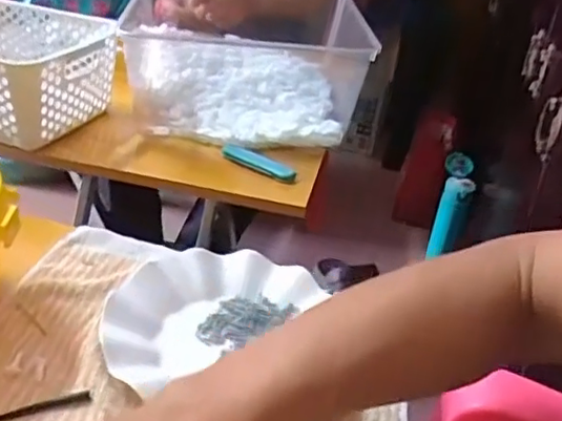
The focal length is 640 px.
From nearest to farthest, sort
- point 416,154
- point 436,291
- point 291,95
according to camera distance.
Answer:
point 436,291 → point 291,95 → point 416,154

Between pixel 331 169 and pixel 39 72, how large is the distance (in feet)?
3.017

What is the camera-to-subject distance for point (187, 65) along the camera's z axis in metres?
0.902

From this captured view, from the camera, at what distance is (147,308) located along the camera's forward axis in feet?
1.629

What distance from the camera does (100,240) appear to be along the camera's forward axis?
0.591m

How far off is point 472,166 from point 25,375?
1297mm

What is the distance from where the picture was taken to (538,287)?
1.214 ft

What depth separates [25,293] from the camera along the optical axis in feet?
1.664

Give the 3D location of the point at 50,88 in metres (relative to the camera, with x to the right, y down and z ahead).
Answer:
(-0.261, -0.139, 0.707)

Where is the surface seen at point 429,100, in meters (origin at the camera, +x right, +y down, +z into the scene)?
(0.379, -0.284, 1.683)

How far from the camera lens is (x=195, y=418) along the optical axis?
314 mm

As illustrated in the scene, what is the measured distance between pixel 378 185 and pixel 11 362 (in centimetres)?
122.6

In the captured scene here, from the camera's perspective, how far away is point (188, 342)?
485 millimetres

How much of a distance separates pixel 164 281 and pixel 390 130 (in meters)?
1.206

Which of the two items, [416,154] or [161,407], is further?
[416,154]

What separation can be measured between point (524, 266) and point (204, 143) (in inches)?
19.35

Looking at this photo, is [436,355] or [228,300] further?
[228,300]

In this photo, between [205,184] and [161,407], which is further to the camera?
[205,184]

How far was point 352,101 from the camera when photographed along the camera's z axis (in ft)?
3.059

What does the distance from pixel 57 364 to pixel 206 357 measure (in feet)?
0.357

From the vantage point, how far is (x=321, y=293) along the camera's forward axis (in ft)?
1.734

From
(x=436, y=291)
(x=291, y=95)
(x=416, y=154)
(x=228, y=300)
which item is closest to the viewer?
(x=436, y=291)

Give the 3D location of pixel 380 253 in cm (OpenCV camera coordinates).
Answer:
(23.6, 10.3, 154.2)
